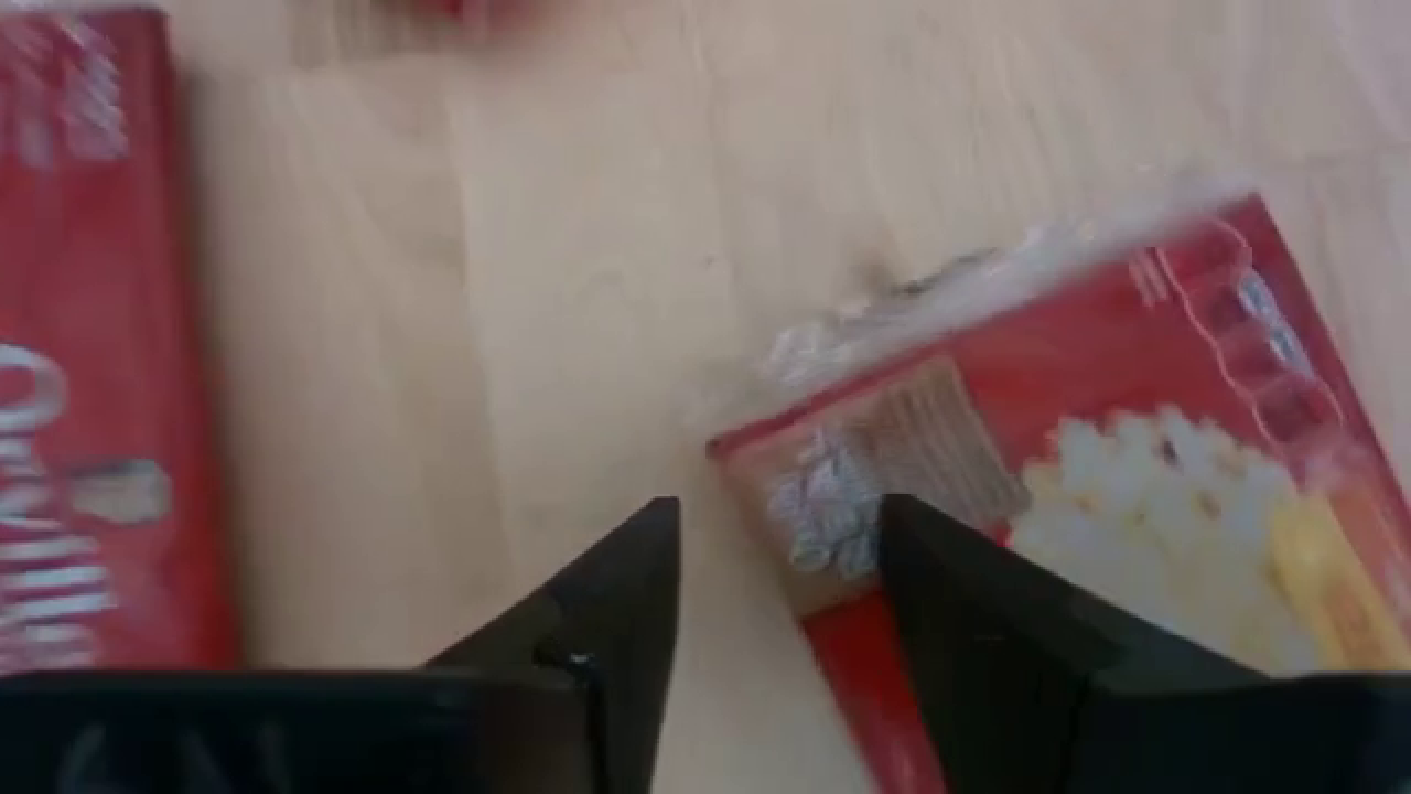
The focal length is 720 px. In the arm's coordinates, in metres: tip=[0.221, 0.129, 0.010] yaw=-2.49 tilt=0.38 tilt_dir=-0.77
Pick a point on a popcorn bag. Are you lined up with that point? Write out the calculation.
Popcorn bag: pixel (115, 594)
Going straight down, the gripper lands at: (778, 520)
Gap right in the image ≈ -0.109 m
Gap up in the image ≈ -0.015 m
Image right, in the arm's axes = (cos(yaw), sin(yaw)) = (cos(-2.49), sin(-2.49)) = (-0.795, -0.606)
Image up, in the arm's axes = (-sin(yaw), cos(yaw)) = (0.606, -0.795)
Move = gap right · image right + gap up · image up = -0.109 · (-0.795, -0.606) + (-0.015) · (0.606, -0.795) = (0.078, 0.078) m
New position = tip + move = (0.221, 0.129) + (0.078, 0.078) = (0.299, 0.207) m
Distance to move = √(0.078² + 0.078²) = 0.110 m
Lined up (within 0.02 m)? 0.110 ≥ 0.02, so no
